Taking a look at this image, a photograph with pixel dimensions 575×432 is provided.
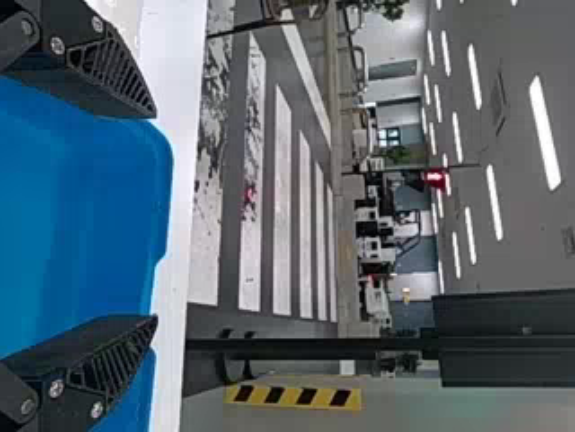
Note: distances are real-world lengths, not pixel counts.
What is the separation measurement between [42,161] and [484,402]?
2179 millimetres

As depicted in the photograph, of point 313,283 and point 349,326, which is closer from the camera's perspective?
point 313,283

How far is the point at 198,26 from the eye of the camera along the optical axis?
0.65 metres

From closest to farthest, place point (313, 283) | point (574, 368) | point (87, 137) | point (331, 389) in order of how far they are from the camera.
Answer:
point (87, 137), point (574, 368), point (331, 389), point (313, 283)

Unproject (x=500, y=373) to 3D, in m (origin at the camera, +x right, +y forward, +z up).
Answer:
(0.764, 1.381, -0.565)

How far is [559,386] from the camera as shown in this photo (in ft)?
4.39

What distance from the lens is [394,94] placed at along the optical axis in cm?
599.4

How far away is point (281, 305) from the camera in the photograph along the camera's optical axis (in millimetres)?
3415

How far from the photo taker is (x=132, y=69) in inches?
5.68

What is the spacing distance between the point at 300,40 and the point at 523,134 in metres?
2.83

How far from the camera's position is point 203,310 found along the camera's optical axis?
2.11 metres

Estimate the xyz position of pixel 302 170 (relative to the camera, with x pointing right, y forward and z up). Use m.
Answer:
(0.181, 4.582, 0.538)

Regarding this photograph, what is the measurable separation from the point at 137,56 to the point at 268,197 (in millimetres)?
2836

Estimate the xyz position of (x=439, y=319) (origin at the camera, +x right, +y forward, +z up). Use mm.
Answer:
(578, 1474, -394)

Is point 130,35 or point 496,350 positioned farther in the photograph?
point 496,350

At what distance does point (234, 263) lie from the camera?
2.54 metres

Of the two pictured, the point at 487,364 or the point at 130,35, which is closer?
the point at 130,35

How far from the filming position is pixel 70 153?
360 mm

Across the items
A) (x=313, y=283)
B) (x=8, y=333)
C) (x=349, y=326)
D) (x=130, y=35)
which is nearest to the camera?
(x=8, y=333)

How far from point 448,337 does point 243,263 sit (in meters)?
1.56

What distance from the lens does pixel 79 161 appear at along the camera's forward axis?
1.210ft

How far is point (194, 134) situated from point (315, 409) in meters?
1.92

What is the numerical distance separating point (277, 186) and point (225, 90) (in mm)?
1148
